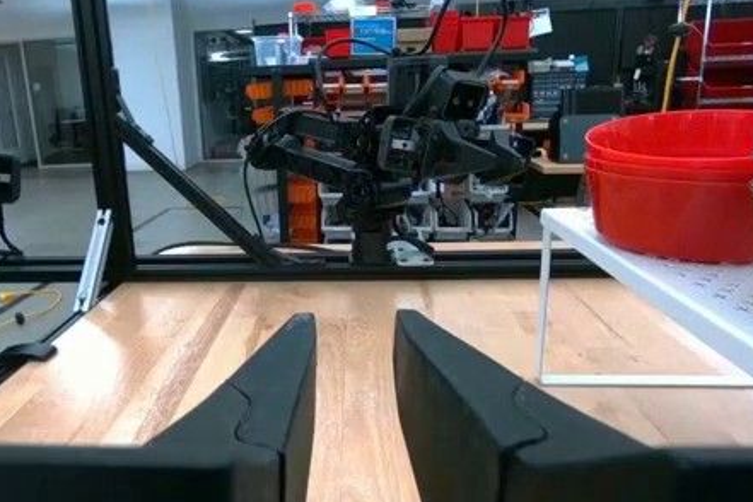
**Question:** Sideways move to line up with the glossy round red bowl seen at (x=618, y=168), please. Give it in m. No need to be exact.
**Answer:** For the fingers to line up with the glossy round red bowl seen at (x=618, y=168), the hand should shift 0.18 m to the right.

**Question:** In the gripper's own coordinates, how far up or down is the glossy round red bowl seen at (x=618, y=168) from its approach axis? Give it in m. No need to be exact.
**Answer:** For the arm to point straight at the glossy round red bowl seen at (x=618, y=168), its up/down shift in gripper coordinates is 0.02 m down.

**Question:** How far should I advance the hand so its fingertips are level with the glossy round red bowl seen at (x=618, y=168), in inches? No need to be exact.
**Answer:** To be level with the glossy round red bowl seen at (x=618, y=168), the gripper must still advance 9 in.

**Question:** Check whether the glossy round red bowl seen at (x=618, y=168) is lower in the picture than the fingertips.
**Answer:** No.

